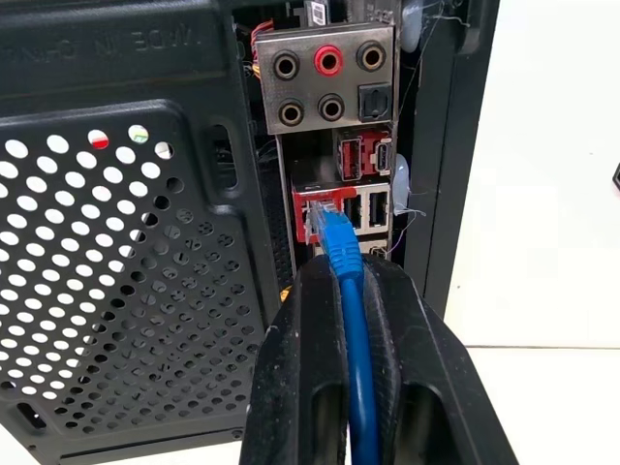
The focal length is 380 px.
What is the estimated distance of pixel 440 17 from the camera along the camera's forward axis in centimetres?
9.3

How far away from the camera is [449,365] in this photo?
0.061 meters

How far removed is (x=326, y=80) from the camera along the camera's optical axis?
0.101 meters

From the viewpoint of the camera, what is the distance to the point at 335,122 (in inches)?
4.20

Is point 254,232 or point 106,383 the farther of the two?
point 106,383

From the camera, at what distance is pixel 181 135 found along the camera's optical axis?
10.3 centimetres

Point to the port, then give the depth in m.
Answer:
(302, 204), 0.122 m

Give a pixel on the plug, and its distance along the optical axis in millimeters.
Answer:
[333, 231], 108 millimeters

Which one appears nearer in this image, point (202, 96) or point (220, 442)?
point (202, 96)

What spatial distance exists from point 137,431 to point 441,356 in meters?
0.171

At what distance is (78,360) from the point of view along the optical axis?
0.148 meters

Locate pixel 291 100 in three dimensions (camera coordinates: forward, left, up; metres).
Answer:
(0.102, 0.004, 0.035)

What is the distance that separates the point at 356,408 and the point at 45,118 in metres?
0.101

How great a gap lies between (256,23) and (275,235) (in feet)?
0.208

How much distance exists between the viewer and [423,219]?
0.125m

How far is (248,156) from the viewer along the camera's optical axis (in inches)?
4.30

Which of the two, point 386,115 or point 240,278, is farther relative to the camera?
point 240,278

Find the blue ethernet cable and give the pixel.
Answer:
(356, 368)

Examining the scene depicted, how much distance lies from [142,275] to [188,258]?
18mm

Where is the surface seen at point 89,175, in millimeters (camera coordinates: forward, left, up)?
(107, 61, 16)
